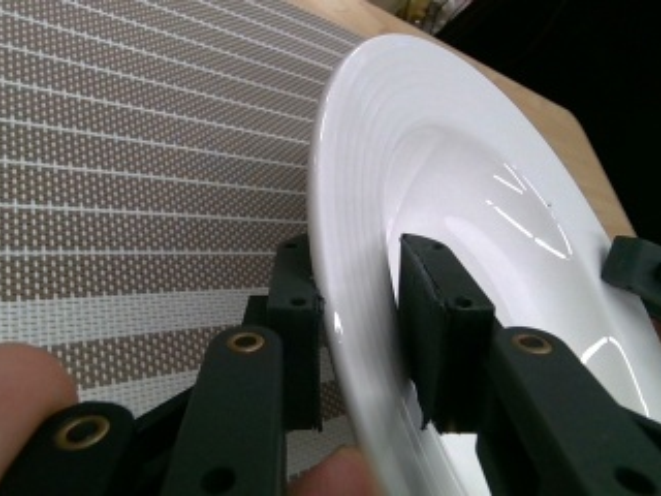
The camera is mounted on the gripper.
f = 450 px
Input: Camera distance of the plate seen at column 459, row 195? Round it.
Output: 20 centimetres.
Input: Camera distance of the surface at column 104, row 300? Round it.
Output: 12 centimetres.
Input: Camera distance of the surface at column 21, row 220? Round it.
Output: 11 centimetres.
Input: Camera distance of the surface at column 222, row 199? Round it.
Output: 15 centimetres.
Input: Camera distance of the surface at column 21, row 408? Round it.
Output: 6 centimetres.
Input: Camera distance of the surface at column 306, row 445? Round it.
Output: 12 centimetres.
